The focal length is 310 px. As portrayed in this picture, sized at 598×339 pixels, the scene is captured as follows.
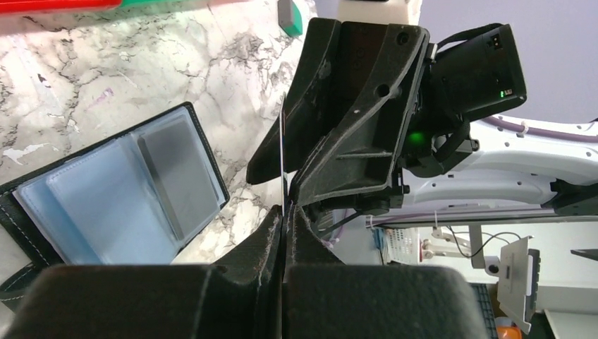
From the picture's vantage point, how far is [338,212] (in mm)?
575

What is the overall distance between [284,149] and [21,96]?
0.475ft

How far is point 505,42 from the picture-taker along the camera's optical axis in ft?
0.706

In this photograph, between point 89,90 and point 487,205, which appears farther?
point 487,205

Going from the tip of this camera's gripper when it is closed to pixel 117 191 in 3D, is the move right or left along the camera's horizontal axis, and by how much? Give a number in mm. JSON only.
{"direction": "left", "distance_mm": 111}

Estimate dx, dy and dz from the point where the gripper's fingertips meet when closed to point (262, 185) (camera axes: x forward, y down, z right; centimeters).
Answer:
(23.2, -0.3, -4.2)

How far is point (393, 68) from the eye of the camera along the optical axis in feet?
0.572

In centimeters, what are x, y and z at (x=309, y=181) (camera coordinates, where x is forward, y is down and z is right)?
(15.7, 0.4, 0.4)

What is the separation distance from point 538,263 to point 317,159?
70.5 cm

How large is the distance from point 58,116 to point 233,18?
0.241 meters

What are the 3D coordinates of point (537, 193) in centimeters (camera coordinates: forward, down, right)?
(40.1, 2.8, 31.3)

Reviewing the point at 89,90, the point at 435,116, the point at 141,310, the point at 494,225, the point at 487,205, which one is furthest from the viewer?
the point at 494,225

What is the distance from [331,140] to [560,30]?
648 mm

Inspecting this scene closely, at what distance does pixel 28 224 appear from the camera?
0.154m

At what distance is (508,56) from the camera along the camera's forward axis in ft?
0.708

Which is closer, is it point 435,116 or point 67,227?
point 67,227

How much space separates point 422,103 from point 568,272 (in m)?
2.861

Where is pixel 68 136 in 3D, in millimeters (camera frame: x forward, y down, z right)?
(182, -22, -141)

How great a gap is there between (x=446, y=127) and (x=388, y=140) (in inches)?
4.96

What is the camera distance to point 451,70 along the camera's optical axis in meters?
0.239

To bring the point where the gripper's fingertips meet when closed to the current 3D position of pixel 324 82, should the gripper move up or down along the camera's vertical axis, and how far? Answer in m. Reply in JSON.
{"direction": "up", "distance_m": 0.078}

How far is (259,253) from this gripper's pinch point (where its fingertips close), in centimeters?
6.4

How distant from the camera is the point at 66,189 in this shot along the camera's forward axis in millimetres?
165

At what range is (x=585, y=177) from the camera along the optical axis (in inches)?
13.70

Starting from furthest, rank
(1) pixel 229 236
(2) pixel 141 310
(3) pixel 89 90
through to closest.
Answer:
(1) pixel 229 236, (3) pixel 89 90, (2) pixel 141 310

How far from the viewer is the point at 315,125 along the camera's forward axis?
0.206 meters

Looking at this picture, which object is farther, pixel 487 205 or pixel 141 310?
pixel 487 205
